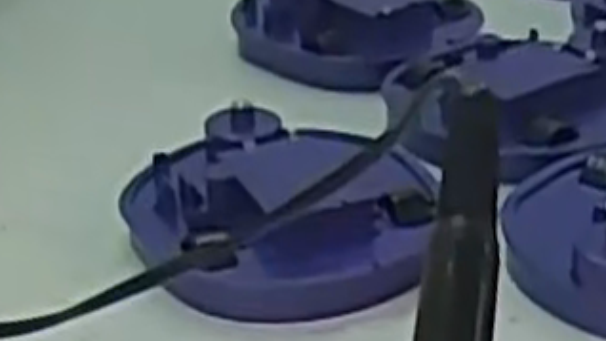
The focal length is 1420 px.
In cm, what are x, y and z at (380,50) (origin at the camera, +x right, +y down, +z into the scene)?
(3.3, -5.1, 60.1)

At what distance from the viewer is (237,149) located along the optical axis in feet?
1.632

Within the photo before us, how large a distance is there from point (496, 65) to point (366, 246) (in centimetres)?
14.1

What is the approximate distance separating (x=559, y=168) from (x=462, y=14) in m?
0.151

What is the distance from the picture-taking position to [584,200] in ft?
1.569

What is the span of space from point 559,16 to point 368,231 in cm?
29.1

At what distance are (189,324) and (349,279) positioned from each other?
52 millimetres

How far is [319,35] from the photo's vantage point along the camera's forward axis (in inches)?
23.55

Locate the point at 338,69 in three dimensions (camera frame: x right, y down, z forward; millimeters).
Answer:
(15, -42, 593)

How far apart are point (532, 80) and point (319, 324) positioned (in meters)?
0.163

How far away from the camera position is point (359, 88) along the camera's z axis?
595mm

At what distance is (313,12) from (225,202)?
0.171 meters

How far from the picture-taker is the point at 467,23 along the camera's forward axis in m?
0.630

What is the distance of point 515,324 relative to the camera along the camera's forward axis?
1.436ft

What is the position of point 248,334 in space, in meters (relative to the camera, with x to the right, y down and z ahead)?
(-0.017, 0.051, 0.437)

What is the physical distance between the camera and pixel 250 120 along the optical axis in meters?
0.510

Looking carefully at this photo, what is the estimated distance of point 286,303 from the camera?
17.32 inches

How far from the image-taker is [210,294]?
1.453 feet
